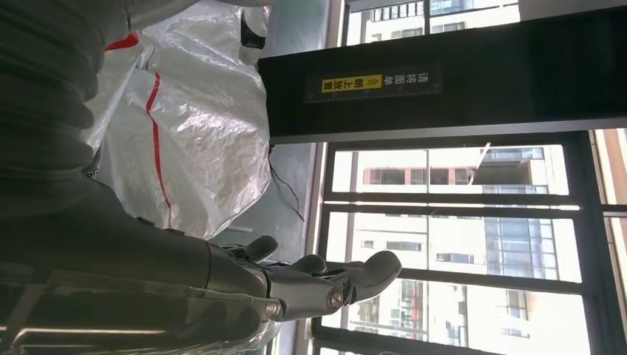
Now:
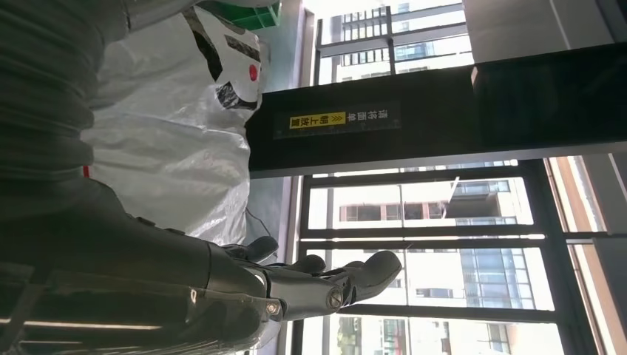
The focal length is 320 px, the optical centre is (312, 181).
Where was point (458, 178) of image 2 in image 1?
[488, 144]
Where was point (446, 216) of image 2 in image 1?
[473, 182]
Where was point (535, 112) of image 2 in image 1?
[600, 77]
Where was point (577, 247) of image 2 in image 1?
[614, 220]
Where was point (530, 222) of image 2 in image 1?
[565, 192]
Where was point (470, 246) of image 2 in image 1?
[496, 215]
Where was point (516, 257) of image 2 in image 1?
[544, 227]
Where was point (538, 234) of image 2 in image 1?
[572, 205]
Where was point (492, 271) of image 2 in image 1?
[517, 240]
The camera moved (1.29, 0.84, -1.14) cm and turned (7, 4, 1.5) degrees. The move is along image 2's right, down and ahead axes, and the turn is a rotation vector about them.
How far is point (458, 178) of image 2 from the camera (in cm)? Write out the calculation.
In image 1: (488, 144)
Lens distortion: small
With the camera's turn undone = (488, 144) rotated by (-7, -4, -1.5) degrees = (458, 180)
Disparity in y = 180 - 178 = 2 px, too small to triangulate
Depth by eye: about 286.7 cm
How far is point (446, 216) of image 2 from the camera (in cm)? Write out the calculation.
In image 1: (473, 182)
Lens distortion: small
With the camera's turn undone = (473, 182) rotated by (-7, -4, -1.5) degrees = (447, 217)
Disparity in x = 447 - 446 = 1 px, too small to triangulate
Depth by eye: about 279.0 cm
